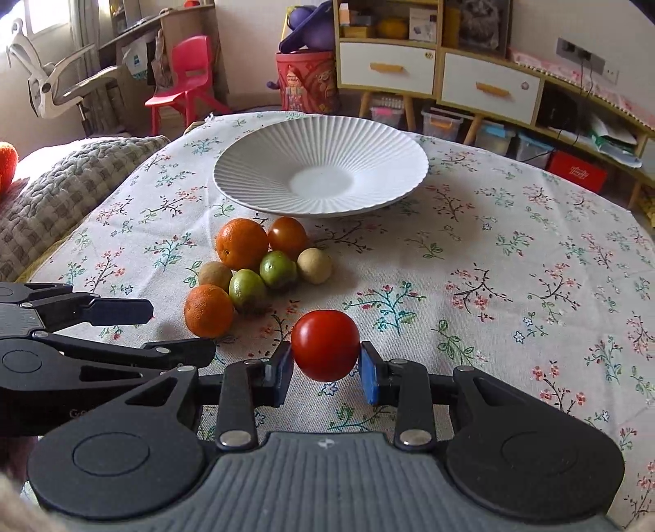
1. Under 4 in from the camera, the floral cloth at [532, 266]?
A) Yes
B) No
B
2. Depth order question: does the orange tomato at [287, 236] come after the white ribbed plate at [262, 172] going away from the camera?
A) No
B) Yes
A
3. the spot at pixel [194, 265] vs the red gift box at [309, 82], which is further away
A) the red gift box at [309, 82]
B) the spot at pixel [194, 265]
A
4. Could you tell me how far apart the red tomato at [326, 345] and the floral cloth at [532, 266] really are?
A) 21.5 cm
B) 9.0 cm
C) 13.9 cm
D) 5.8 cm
A
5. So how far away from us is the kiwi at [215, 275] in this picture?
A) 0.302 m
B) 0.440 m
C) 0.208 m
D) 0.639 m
C
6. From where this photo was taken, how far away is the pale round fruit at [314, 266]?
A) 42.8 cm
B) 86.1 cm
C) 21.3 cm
C
